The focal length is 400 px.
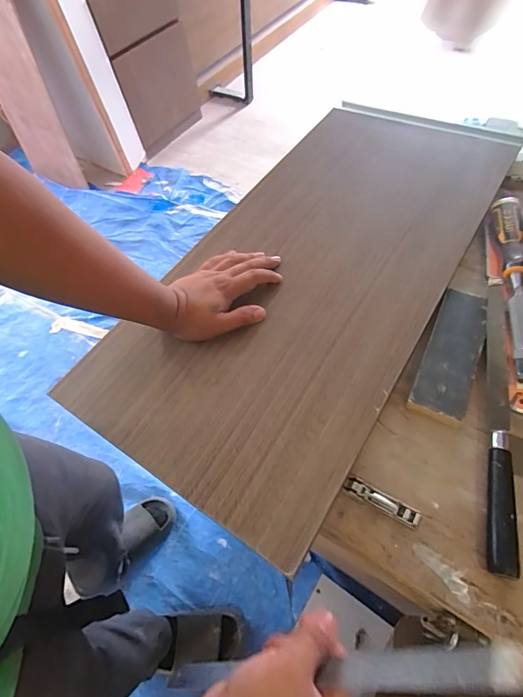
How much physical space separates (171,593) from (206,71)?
8.187 ft

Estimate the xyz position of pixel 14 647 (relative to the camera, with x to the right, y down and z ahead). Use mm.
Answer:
(-204, 246, 361)

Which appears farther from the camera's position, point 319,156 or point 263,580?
point 263,580

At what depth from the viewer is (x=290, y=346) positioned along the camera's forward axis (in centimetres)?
47.4

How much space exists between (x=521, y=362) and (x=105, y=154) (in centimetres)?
209.3

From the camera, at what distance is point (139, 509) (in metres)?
1.13

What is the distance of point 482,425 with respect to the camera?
434 mm

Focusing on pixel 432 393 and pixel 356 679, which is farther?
pixel 432 393

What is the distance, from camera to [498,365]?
44.3 centimetres

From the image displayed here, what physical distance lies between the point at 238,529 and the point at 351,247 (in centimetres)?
39.2

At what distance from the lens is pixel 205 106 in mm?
2366

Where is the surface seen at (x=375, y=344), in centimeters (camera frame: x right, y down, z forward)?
(13.3, -0.5, 45.8)

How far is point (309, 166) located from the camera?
68.5 centimetres

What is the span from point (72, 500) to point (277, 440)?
36.6 cm

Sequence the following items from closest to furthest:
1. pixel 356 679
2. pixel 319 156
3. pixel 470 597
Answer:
pixel 356 679, pixel 470 597, pixel 319 156

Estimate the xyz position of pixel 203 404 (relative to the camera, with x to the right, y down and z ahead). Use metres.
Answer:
(-0.065, 0.061, 0.460)

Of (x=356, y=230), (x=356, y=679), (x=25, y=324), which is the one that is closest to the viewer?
(x=356, y=679)

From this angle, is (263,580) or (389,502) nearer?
(389,502)

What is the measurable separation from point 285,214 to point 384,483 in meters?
0.41

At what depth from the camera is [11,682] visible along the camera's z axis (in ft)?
1.18

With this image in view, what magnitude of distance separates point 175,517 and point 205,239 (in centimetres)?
85.2

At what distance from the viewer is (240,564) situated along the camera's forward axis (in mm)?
1085

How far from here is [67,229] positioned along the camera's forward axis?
1.129 feet
